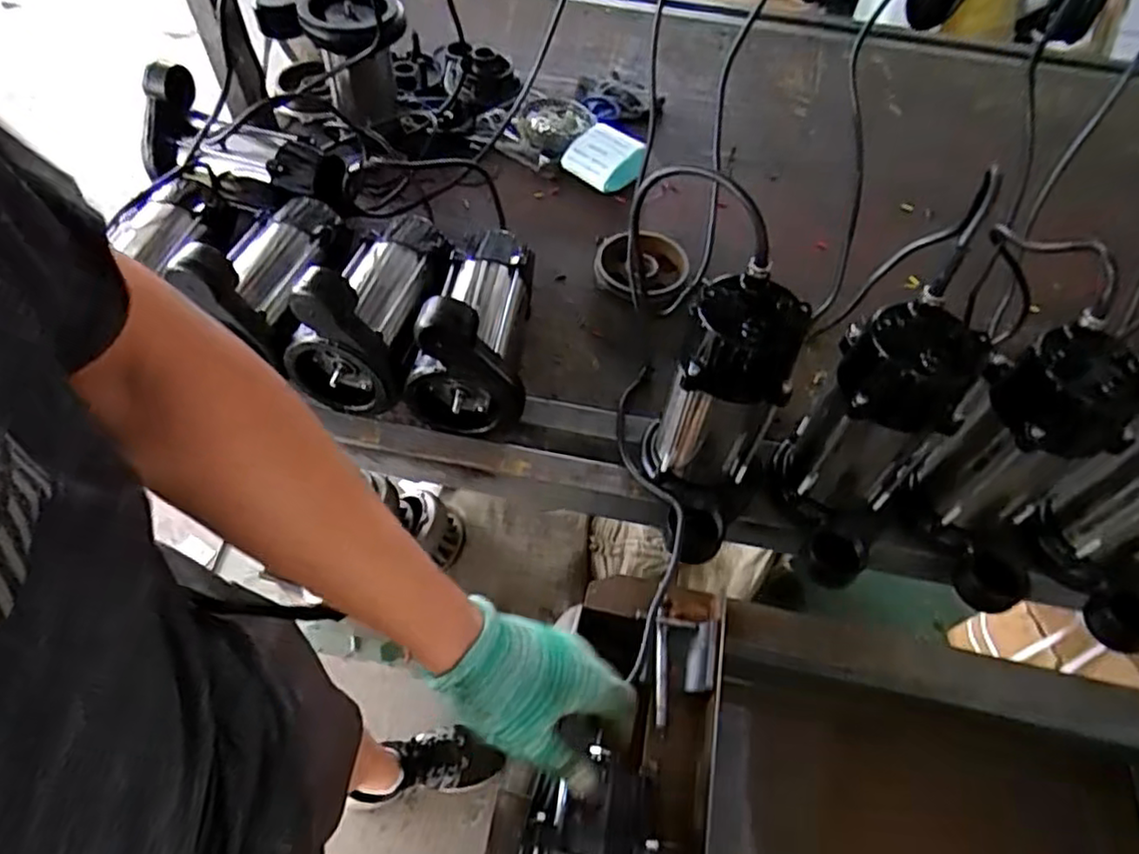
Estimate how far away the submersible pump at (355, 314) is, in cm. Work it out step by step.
Opposite edges: (408, 214), (340, 412)
True span ~ 22.9 cm
Span in pixels = sqrt((408 - 340)**2 + (412 - 214)**2) = 209 px
Focal length ~ 680 px
Distance from the camera = focal length * true span / span in pixels = 680 * 22.9 / 209 = 74.5 cm
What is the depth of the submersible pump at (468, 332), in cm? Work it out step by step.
Opposite edges: (479, 233), (466, 436)
True span ~ 21.8 cm
Span in pixels = sqrt((479 - 466)**2 + (436 - 233)**2) = 203 px
Distance from the camera = focal length * true span / span in pixels = 680 * 21.8 / 203 = 73.0 cm
